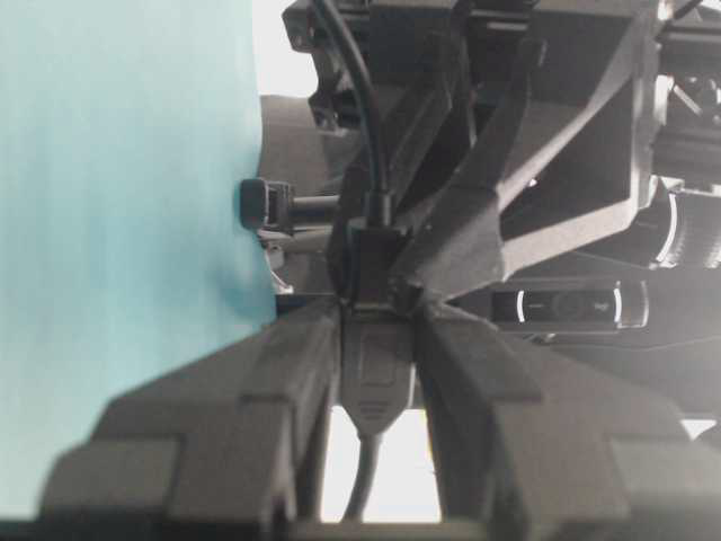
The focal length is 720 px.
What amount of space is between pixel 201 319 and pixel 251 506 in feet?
1.35

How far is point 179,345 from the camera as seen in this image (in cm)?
43.8

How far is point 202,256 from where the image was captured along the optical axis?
1.539 ft

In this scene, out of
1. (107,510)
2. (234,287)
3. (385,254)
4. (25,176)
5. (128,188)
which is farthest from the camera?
(234,287)

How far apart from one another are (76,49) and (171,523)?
0.33 meters

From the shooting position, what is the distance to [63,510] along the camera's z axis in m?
0.06

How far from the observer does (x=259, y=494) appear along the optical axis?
0.07 meters

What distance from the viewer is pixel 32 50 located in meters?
0.32

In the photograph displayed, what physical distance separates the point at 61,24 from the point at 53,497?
12.62 inches

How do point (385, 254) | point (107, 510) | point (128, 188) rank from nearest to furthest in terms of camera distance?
point (107, 510) < point (385, 254) < point (128, 188)

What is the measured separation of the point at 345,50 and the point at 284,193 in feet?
1.39

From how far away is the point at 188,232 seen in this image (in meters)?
0.45

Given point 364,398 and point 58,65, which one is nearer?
point 364,398

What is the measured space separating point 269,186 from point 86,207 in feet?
0.68

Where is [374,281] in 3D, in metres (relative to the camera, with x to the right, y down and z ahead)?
(0.006, 0.003, 0.154)

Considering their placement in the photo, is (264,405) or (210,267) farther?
(210,267)

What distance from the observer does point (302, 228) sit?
586 millimetres

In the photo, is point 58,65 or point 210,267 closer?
point 58,65

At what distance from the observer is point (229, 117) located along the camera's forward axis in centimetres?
51.3

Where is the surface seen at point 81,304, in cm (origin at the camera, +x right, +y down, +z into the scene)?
(-13.0, 1.9, 34.9)

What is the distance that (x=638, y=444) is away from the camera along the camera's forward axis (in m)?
0.07

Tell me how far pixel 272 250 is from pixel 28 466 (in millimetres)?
309

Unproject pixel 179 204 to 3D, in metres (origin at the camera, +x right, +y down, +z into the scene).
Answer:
(-0.104, -0.038, 0.442)
